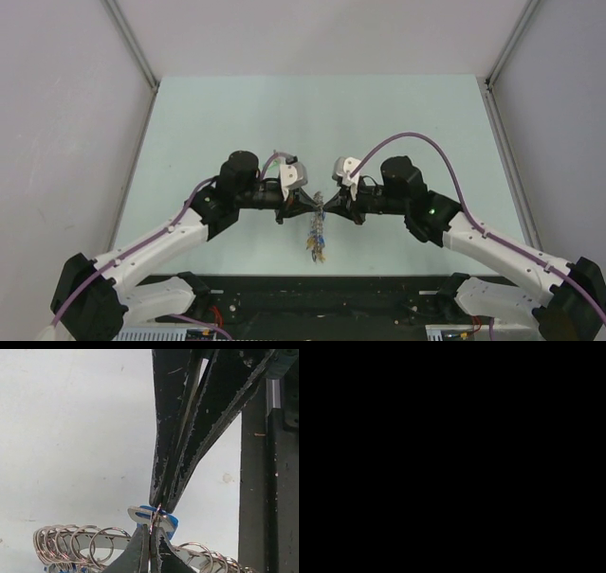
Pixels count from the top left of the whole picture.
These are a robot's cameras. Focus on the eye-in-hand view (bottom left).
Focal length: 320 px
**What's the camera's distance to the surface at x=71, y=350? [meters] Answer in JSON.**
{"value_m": 0.461}

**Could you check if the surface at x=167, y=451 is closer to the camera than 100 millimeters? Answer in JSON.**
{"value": false}

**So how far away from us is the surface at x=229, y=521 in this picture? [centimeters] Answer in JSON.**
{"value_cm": 35.3}

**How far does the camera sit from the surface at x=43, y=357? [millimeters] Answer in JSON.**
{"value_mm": 451}

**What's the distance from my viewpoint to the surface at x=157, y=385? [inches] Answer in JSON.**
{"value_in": 4.8}

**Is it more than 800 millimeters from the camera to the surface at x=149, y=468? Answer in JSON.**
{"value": false}

